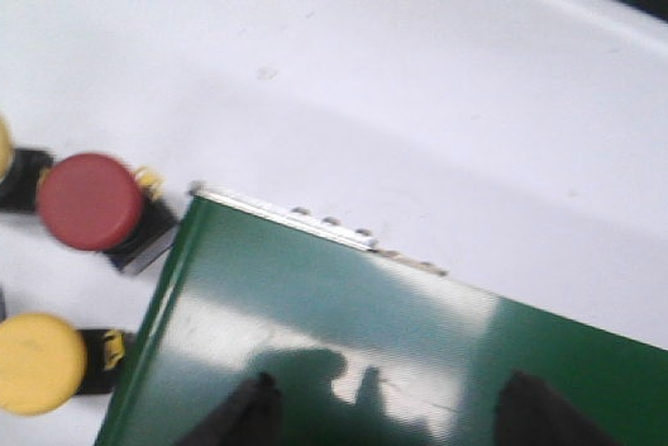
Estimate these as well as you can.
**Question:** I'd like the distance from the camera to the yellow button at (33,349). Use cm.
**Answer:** about 23.2 centimeters

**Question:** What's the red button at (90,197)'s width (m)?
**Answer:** about 0.037 meters

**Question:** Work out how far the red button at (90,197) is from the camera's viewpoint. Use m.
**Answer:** about 0.238 meters

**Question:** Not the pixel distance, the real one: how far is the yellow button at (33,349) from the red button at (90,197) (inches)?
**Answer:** about 2.4 inches

